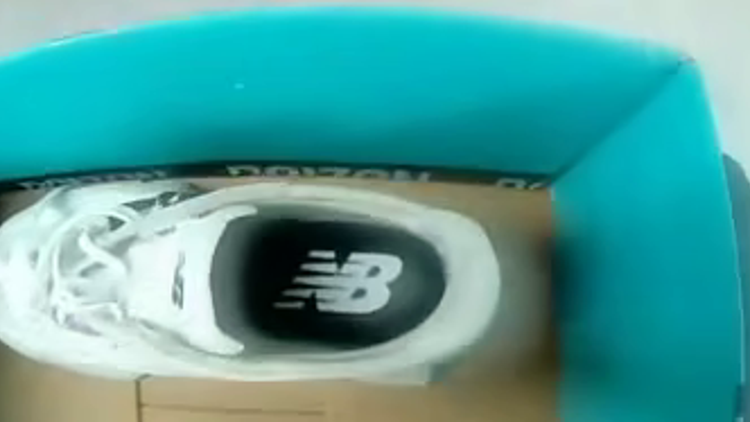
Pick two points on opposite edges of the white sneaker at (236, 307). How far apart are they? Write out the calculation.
Real span ~ 6.8 cm
Edge pixels: (235, 377), (238, 188)
Apparent span = sqrt((238 - 235)**2 + (377 - 188)**2) = 189 px
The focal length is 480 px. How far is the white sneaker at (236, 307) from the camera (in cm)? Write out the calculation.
Distance = focal length * real span / apparent span = 480 * 6.8 / 189 = 17.3 cm
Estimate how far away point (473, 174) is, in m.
0.264
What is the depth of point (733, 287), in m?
0.127
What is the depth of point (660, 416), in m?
0.166
